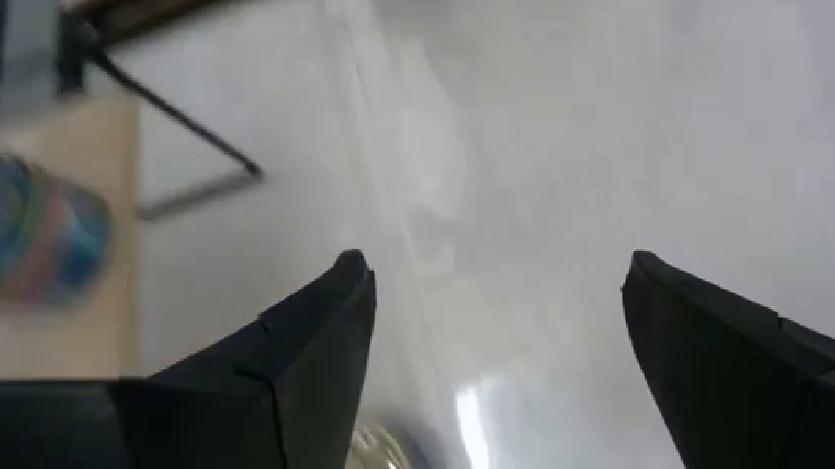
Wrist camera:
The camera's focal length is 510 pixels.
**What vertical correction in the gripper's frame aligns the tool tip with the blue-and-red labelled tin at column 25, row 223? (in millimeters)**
Go 35mm down.

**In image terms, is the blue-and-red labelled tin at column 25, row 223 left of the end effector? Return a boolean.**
True

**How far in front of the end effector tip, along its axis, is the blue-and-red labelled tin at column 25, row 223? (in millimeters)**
Around 111mm to go.

